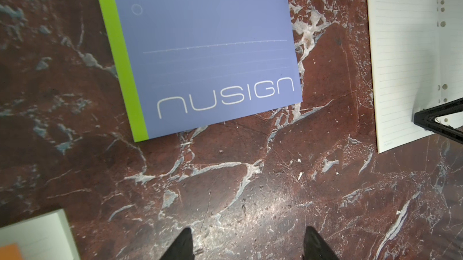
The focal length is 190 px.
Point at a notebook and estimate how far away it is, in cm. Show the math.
Position in the image: (197, 13)
Opposite edges: (111, 48), (288, 7)
Size in pixels = √((288 - 111)² + (48 - 7)²) = 182 px
Real size ≈ 14.9 cm
Depth = focal length × real size / size in pixels = 190 × 14.9 / 182 = 15.6 cm
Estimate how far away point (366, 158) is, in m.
0.24
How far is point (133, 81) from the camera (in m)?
0.14
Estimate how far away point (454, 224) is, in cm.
33.1
